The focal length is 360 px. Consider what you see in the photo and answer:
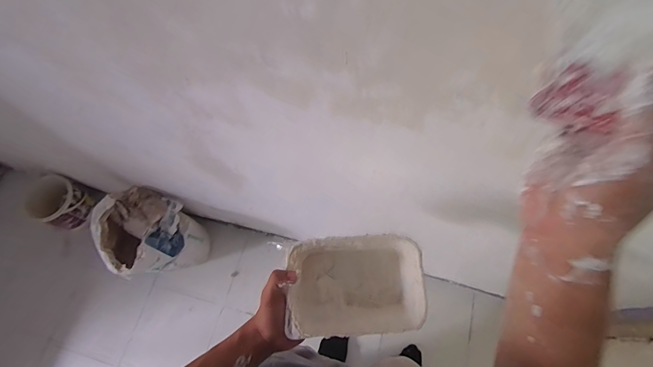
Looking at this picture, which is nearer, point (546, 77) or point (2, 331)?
point (546, 77)

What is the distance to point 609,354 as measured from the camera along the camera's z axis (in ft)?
3.136

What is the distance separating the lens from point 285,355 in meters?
0.535

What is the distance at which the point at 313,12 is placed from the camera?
334mm

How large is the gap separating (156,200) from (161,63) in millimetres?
791

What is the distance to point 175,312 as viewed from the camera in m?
1.379

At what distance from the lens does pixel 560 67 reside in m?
0.236

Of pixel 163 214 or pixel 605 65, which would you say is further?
pixel 163 214

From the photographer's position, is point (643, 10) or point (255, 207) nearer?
point (643, 10)

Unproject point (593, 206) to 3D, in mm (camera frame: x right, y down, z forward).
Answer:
(159, 14, 216)

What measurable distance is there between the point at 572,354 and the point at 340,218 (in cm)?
65.2

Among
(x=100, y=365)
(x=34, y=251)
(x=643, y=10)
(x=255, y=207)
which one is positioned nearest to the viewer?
(x=643, y=10)

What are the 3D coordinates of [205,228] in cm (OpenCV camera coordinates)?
(-47.9, 17.8, 143.8)

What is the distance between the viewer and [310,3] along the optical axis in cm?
32.5

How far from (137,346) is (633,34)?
5.236 feet

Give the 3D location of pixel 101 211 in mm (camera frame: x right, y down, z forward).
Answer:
(-677, 83, 1091)

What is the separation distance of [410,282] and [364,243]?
0.085 m

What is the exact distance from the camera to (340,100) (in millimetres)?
453

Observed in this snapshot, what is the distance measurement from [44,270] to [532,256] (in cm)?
186.7

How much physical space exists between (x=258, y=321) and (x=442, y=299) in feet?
3.182

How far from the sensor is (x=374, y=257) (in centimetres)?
53.3

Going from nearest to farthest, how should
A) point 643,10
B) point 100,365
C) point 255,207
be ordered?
1. point 643,10
2. point 255,207
3. point 100,365

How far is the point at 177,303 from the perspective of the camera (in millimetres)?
1387
